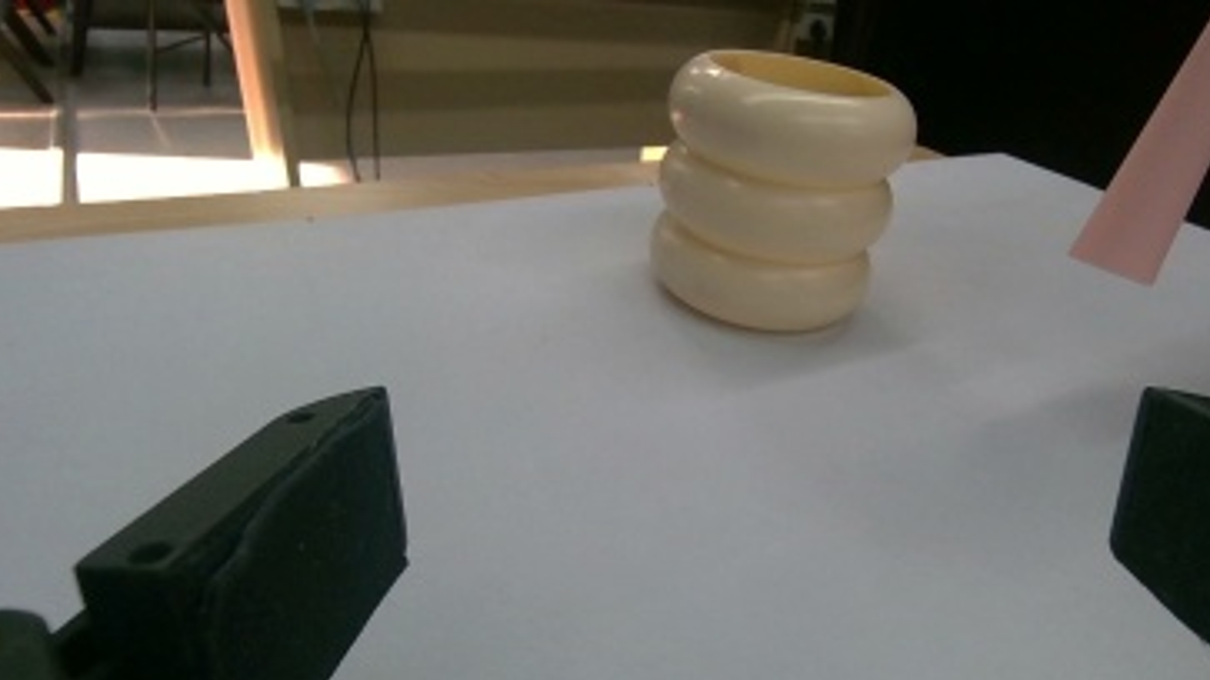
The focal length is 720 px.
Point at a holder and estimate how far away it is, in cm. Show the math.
Location: (785, 191)
Endpoints: (662, 178), (890, 205)
Size in pixels = sqrt((890 - 662)^2 + (205 - 178)^2) = 230 px
True size: about 9.5 cm
Depth = focal length * true size / size in pixels = 720 * 9.5 / 230 = 29.7 cm
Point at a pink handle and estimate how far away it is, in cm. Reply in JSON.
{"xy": [1181, 141], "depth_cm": 23.9}
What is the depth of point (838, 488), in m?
0.234
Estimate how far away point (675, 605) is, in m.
0.187
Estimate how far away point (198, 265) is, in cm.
29.5
